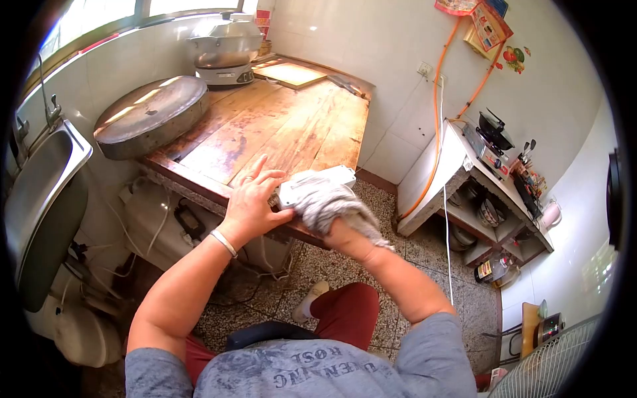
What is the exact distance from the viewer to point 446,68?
35.14 inches

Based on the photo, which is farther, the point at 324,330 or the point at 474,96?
the point at 474,96

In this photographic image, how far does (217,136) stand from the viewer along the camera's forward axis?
1.520 ft

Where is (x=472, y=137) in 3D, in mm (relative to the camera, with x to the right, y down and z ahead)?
(947, -370, 894)

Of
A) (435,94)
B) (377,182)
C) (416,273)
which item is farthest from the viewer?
(377,182)

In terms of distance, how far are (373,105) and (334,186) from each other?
3.723 ft

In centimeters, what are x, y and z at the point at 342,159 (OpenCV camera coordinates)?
(7.6, -10.5, 52.1)

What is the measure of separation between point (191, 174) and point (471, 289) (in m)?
1.909

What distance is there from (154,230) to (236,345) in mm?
450

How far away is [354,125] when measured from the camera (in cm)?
66.8

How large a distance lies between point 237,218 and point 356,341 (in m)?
0.446

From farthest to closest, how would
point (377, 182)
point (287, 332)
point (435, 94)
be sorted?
point (377, 182) > point (435, 94) > point (287, 332)

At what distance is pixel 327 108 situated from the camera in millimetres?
706

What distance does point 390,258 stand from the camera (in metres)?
0.319

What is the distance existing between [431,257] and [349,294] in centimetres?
108.6

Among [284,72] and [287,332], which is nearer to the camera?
[287,332]

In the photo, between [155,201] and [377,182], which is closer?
[155,201]

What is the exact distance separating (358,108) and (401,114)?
2.108 feet

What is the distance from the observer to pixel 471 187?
117.0 cm

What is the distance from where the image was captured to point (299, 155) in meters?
0.490

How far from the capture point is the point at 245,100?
0.616 m

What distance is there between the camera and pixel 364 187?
150.6cm

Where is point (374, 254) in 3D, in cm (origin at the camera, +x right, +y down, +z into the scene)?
(10.1, 9.0, 31.8)
